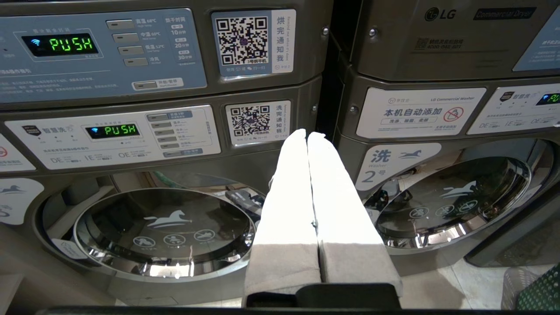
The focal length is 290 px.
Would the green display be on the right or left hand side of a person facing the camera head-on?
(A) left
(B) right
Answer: B
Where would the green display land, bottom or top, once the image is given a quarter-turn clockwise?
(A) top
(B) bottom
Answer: A
